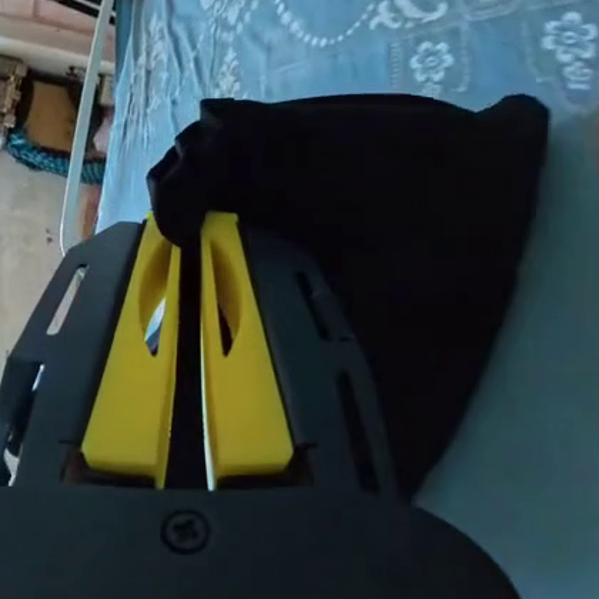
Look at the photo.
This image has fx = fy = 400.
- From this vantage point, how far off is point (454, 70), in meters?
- Estimated at 0.304 m.
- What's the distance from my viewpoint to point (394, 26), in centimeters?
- It's about 34.2 cm away.
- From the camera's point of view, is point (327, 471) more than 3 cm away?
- yes
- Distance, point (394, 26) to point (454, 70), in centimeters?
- Around 9.1 cm, point to point.
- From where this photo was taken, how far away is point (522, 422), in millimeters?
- Point (522, 422) sits about 252 mm away.
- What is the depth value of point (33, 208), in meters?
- Around 2.829 m.
